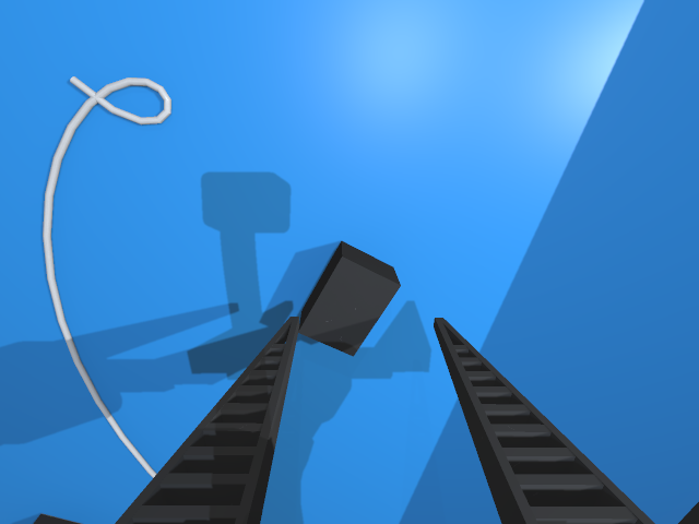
In the gripper's forward direction, the gap from the tips to pixel (445, 449) measures 33 mm.
The hand is nearer to either the block near (348, 299) or pixel (295, 263), and that one is the block near (348, 299).
Pixel (589, 391) is located 187 mm from the end effector's fingertips.
In the left-right direction, pixel (445, 449) is displaced from the claw by 64 mm right.
